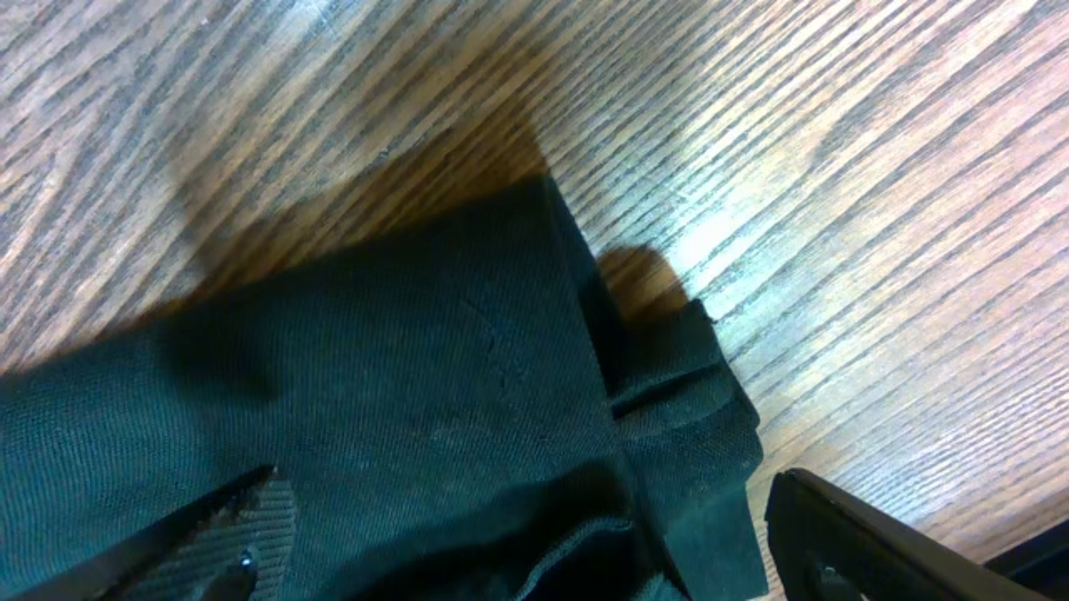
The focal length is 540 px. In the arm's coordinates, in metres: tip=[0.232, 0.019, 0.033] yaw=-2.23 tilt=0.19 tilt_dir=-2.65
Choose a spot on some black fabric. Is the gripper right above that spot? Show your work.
Black fabric: at (510, 443)
Spot straight below the gripper: (511, 413)
Offset right in the image ≈ 0.000 m
Offset up in the image ≈ -0.008 m
Image right, in the arm's axes = (cos(yaw), sin(yaw)) = (cos(-2.23), sin(-2.23)) = (-0.612, -0.790)
Image up, in the arm's axes = (-sin(yaw), cos(yaw)) = (0.790, -0.612)
Move = offset right × image right + offset up × image up = 0.000 × (-0.612, -0.790) + (-0.008) × (0.790, -0.612) = (-0.006, 0.005) m
Target = tip + move = (0.232, 0.019) + (-0.006, 0.005) = (0.226, 0.024) m
Length of the move = √((-0.006)² + 0.005²) = 0.008 m
Lined up (within 0.02 m)? 0.008 < 0.02, so yes
